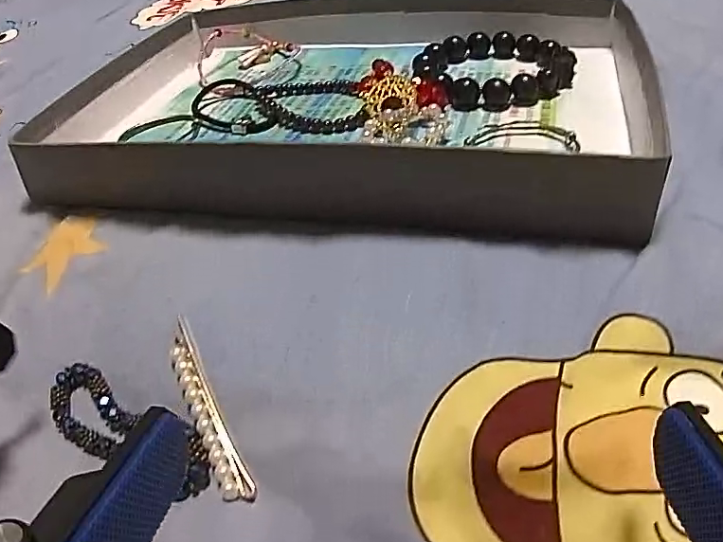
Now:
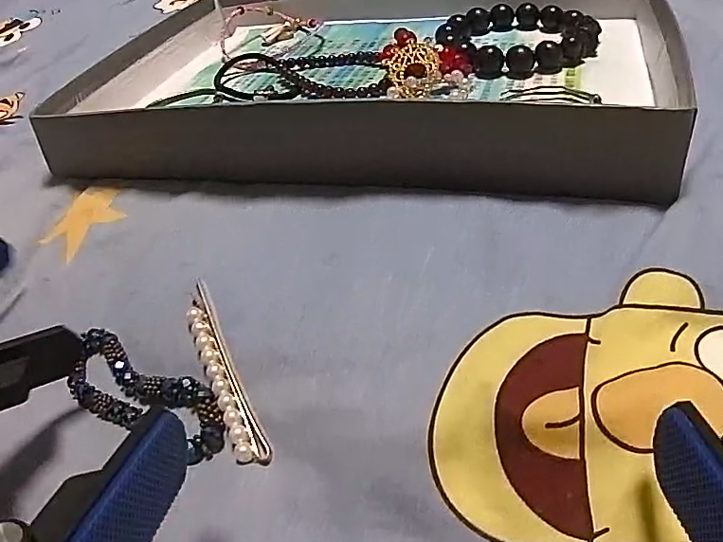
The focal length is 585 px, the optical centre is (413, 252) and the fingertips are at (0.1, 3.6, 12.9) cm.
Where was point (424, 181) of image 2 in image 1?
[403, 221]
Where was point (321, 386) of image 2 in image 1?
[304, 425]
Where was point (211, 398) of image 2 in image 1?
[196, 437]
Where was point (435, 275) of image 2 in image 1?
[415, 317]
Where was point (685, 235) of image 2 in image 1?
[657, 279]
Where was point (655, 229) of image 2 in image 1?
[628, 273]
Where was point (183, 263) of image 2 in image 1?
[166, 298]
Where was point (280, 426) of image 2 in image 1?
[264, 464]
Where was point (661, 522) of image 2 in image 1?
out of view
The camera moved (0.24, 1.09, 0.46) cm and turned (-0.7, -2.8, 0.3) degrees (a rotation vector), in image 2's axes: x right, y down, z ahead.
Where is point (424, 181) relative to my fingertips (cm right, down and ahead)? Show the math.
Match in image 1: (403, 221)
Lens distortion: small
Without the rotation = (403, 221) rotated by (0.7, 2.8, -0.3) degrees = (431, 214)
Shift in y = 214 - 181 = 33 px
Pixels from centre = 214 - 252 = -38 px
Depth = (focal length · move down - pixels from centre · move ahead) / shift = (585 · 1.09 - (-38) · 0.46) / 33 = (637.65 - (-17.48)) / 33 = 655.13 / 33 = 19.9 cm
Right of the camera = (x - centre x) · depth / focal length = (424 - 413) · 19.9 / 585 = 0.4 cm
Down from the camera = (y - centre y) · depth / focal length = (181 - 252) · 19.9 / 585 = -2.4 cm
Offset = (right, down, depth) - fingertips = (0.4, -2.4, 19.9) - (0.1, 3.6, 12.9) = (0.3, -6.0, 7.0) cm
Between the fingers? no
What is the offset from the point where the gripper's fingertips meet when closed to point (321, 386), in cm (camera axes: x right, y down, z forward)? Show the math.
Match in image 1: (304, 425)
Lens distortion: too large to triangulate
Depth ≈ 15.8 cm
Right of the camera = (x - centre x) · depth / focal length = (321 - 413) · 15.8 / 585 = -2.5 cm
Down from the camera = (y - centre y) · depth / focal length = (386 - 252) · 15.8 / 585 = 3.6 cm
Offset = (right, down, depth) - fingertips = (-2.5, 3.6, 15.8) - (0.1, 3.6, 12.9) = (-2.6, 0.0, 2.9) cm
Between the fingers? no
